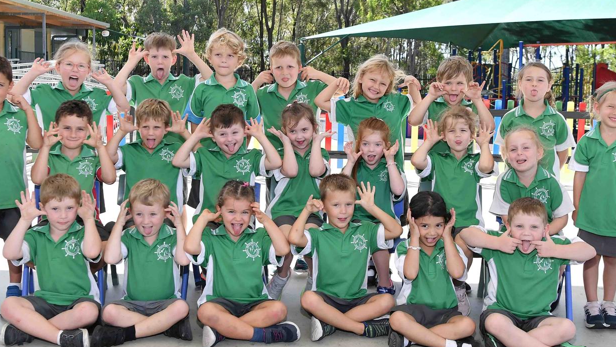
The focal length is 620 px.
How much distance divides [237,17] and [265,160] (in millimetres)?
34516

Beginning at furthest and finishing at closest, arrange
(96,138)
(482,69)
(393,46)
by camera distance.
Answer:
(393,46) > (482,69) > (96,138)

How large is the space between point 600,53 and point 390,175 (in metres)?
29.3

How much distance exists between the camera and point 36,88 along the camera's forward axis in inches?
188

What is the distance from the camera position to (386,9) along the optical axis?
2865 centimetres

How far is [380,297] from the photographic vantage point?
12.9ft

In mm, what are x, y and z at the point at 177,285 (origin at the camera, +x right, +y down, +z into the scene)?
(-848, 723, 4000)

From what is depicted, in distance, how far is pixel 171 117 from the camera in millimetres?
4616

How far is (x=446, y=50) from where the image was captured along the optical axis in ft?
109

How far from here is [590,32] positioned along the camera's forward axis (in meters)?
9.98

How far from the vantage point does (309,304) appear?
3826mm

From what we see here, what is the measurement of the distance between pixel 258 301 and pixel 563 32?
26.4 feet

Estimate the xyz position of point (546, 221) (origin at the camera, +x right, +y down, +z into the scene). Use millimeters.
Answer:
(1449, 288, 3755)

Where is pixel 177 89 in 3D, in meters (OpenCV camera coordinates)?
(-1.11, -0.71, 5.23)

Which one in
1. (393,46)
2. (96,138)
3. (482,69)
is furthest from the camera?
(393,46)

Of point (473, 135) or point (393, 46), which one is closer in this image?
point (473, 135)

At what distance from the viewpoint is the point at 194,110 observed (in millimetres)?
5050

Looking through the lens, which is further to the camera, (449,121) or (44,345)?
(449,121)

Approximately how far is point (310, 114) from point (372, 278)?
4.67 ft

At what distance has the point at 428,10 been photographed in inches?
474

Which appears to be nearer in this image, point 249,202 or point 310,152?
point 249,202

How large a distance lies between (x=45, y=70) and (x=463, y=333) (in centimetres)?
353

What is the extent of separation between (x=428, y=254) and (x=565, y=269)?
2.96ft
